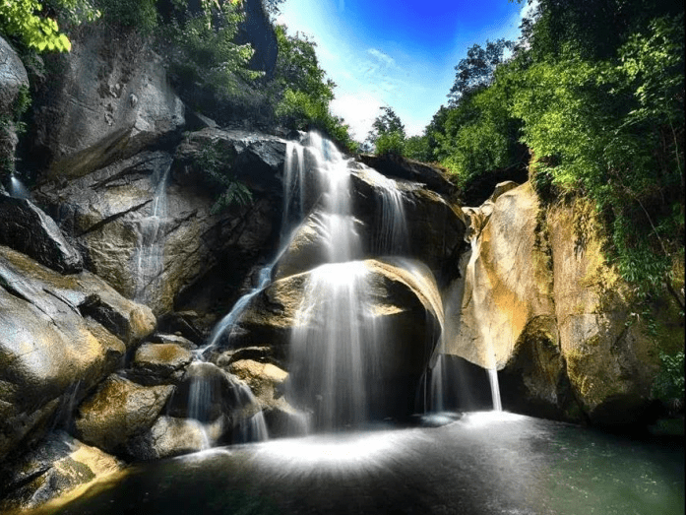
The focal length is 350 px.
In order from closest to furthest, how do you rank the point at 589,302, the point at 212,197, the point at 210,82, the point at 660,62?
the point at 660,62 → the point at 589,302 → the point at 212,197 → the point at 210,82

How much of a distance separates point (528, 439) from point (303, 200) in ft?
34.3

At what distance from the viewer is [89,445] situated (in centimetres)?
624

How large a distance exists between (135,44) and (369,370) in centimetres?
1379

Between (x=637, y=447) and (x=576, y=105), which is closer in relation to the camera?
(x=637, y=447)

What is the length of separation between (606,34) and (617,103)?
3.85 meters

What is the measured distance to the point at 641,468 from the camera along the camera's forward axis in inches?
234

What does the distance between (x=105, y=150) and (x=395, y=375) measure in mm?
11559

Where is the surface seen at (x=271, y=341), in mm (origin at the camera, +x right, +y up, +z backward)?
(-1812, -2111, -8920)

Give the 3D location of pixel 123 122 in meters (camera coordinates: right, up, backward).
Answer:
(-7.37, 4.53, -11.85)

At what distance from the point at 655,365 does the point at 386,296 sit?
5.61 m

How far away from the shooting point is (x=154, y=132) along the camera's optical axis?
503 inches

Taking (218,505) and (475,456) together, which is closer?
(218,505)

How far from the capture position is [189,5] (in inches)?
677

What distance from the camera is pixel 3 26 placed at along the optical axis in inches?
294

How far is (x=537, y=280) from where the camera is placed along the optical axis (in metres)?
10.4

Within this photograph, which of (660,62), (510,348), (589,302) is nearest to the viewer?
(660,62)

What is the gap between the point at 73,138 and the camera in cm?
1069

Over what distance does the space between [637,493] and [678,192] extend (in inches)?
213

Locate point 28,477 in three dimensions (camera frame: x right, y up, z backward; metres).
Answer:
(-4.68, -3.26, -5.25)

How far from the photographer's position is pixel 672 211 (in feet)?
22.2

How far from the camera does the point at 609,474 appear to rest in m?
5.78

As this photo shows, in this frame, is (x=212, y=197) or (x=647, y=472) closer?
(x=647, y=472)
